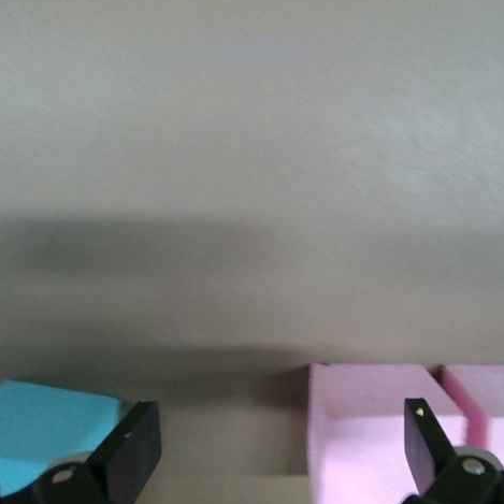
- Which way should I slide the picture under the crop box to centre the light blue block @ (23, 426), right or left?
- right
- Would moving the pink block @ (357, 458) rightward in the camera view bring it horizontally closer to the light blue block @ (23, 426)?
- no
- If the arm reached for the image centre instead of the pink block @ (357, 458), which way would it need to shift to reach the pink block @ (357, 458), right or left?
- right
